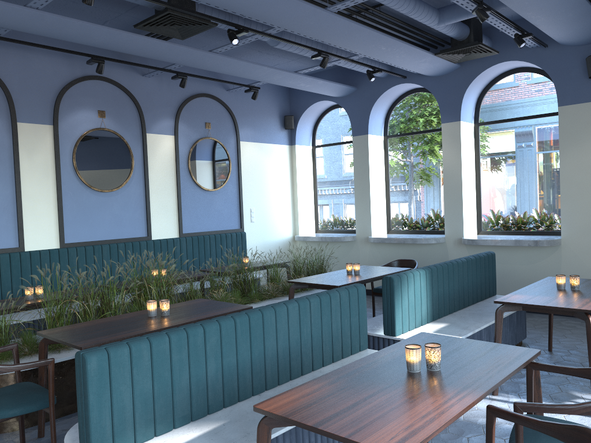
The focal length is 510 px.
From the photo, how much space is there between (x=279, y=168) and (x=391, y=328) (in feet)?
18.2

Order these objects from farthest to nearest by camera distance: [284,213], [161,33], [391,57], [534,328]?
[284,213], [391,57], [534,328], [161,33]

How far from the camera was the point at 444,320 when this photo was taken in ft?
15.5

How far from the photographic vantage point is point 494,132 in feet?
24.8

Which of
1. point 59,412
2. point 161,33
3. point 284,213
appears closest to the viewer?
point 59,412

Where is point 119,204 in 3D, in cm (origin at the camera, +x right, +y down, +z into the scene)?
(-241, -23, 701)

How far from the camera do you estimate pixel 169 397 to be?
2.59m

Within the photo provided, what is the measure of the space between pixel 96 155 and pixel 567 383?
592 cm

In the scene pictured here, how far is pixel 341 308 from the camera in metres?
3.67

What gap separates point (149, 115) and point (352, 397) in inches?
242

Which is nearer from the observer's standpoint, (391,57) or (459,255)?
(391,57)

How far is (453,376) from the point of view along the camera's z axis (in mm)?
2368

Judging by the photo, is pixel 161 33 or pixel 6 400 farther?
pixel 161 33

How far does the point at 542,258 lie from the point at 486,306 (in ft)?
6.45

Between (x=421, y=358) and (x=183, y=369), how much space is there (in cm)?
124

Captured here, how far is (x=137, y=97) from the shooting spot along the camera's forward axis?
7225 mm

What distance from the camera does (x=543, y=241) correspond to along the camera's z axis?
6.46 meters

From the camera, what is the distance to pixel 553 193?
705cm

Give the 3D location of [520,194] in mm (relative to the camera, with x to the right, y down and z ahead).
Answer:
(3236, -385, 7349)

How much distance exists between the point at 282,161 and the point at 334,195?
1.16m

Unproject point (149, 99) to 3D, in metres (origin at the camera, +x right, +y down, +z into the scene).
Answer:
(-2.10, -1.76, 7.36)

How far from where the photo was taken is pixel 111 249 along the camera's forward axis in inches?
269

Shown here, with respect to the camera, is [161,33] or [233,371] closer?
[233,371]
